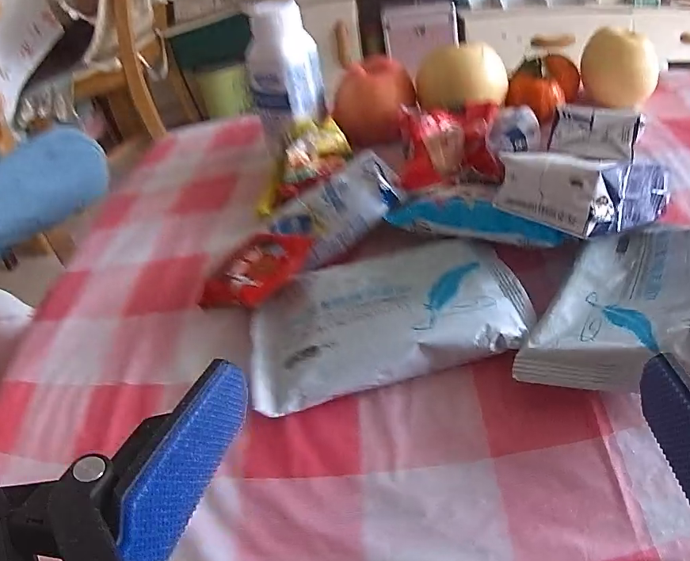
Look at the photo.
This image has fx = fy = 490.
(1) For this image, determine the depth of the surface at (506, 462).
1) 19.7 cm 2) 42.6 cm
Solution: 1
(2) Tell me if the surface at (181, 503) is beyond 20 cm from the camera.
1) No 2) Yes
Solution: 1
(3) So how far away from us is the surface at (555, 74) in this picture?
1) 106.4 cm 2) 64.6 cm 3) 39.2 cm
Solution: 3
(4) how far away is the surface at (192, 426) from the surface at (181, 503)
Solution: 1.6 cm.
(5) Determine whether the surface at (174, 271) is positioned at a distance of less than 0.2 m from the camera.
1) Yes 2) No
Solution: 2
